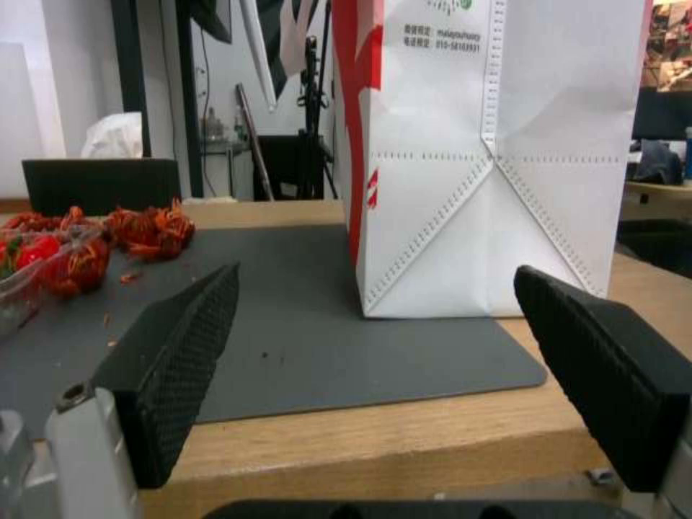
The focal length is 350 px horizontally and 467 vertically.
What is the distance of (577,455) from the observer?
16.8 cm

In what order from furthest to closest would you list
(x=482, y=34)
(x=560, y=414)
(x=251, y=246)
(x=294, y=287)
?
(x=251, y=246), (x=294, y=287), (x=482, y=34), (x=560, y=414)

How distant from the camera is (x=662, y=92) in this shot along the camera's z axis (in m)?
1.104

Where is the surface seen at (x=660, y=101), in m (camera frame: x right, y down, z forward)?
(1.003, -0.373, 1.106)

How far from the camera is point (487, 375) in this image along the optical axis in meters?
0.210

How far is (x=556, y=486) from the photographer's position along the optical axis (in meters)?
0.171

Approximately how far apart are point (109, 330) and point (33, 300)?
0.082 metres

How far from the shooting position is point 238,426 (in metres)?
0.177

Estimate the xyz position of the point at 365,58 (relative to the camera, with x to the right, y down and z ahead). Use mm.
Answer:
(13, -107, 249)

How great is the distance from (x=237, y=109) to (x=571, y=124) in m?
2.758

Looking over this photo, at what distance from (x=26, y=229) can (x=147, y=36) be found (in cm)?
69.8

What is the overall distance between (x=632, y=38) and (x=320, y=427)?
284 mm

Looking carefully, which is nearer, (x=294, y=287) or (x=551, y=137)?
(x=551, y=137)

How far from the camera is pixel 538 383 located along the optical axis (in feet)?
0.661

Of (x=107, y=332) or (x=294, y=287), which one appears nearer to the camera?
(x=107, y=332)

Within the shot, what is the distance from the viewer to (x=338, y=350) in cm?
23.7

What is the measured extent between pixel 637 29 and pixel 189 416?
12.62 inches

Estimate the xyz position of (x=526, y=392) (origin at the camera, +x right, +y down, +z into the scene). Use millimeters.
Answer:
(102, 57, 196)

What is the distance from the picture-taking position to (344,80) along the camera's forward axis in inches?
11.86

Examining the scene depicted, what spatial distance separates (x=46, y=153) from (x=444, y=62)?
0.802 meters

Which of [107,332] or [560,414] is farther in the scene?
[107,332]

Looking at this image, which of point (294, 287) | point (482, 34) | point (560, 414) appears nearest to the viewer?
point (560, 414)

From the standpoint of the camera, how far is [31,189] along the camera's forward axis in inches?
24.03
